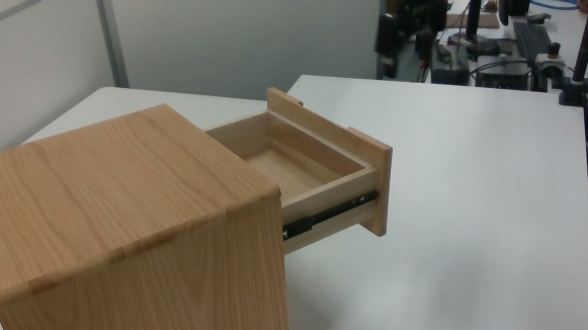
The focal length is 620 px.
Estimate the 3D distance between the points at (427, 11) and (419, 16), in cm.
2.0
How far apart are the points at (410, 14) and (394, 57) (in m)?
0.067
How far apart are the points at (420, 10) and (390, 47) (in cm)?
7.9
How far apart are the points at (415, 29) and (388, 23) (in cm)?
6.6
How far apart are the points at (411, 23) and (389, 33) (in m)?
0.047
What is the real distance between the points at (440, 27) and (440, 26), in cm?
0.2
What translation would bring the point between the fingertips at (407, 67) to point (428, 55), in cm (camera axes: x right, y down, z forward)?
3.8, -2.3, 1.0
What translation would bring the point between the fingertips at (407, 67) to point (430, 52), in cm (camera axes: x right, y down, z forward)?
4.0, -2.7, 0.5
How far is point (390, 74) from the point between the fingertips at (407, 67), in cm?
5.6
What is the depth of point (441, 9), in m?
1.006
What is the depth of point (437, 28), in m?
1.033
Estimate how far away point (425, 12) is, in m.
0.977
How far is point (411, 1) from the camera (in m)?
0.936
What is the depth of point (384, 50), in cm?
96.9
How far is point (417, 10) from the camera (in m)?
0.965
